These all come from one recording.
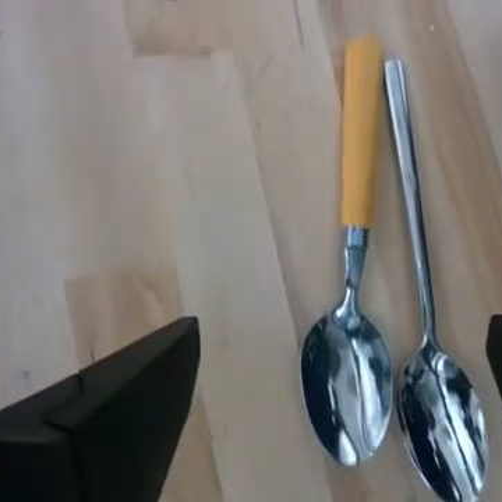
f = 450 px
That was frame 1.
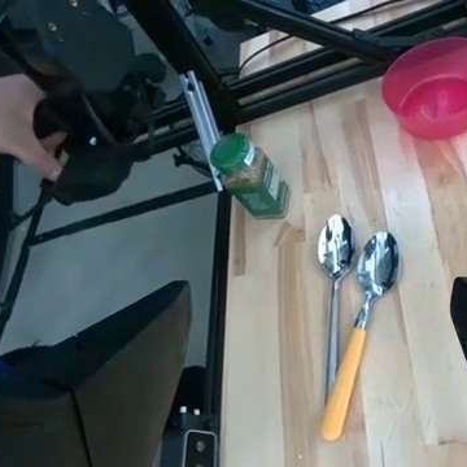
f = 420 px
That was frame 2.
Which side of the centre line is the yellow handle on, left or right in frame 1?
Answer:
Right.
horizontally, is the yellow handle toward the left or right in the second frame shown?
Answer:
Right.
